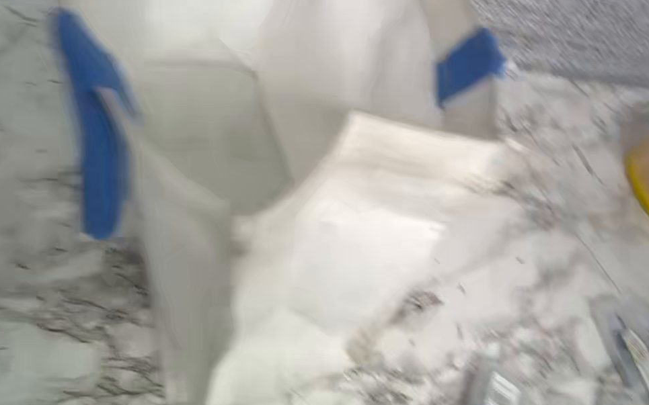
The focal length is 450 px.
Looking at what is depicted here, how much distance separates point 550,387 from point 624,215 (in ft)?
0.846

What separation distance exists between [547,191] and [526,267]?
112 mm

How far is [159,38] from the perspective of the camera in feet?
1.327

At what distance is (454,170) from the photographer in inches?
7.40

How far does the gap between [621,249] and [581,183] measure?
0.275ft

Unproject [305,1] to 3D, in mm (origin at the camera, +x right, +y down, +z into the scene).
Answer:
(-15, -156, 366)

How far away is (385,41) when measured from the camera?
1.053ft

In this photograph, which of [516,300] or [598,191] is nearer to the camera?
[516,300]

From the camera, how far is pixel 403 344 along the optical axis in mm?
381

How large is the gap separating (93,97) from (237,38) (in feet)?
0.947

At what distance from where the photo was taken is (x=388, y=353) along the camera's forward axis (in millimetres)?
373

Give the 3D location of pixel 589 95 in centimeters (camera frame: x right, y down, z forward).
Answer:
(39.0, -14.9, 65.4)

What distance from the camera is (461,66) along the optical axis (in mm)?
245

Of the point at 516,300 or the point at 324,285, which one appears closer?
the point at 324,285

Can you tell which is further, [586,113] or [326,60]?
[586,113]

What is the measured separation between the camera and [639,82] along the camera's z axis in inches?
30.07

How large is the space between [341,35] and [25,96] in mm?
276

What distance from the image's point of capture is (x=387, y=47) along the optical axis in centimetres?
31.8

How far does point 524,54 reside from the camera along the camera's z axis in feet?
2.221

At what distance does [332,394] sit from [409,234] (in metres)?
0.165

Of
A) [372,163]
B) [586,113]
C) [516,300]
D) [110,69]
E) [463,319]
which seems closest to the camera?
[110,69]

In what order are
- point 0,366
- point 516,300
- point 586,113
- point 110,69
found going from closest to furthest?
1. point 110,69
2. point 0,366
3. point 516,300
4. point 586,113

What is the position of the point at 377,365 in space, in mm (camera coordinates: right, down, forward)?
(43, 121, 366)
